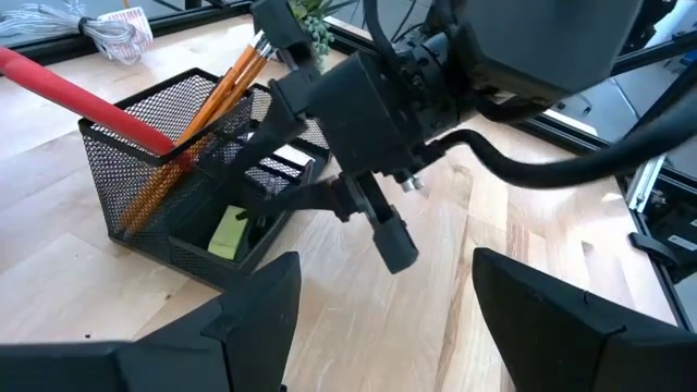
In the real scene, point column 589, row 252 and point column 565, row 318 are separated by forty-one centimetres, point to point.
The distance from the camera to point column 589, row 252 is forty centimetres.
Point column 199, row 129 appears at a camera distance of twenty-four centimetres.
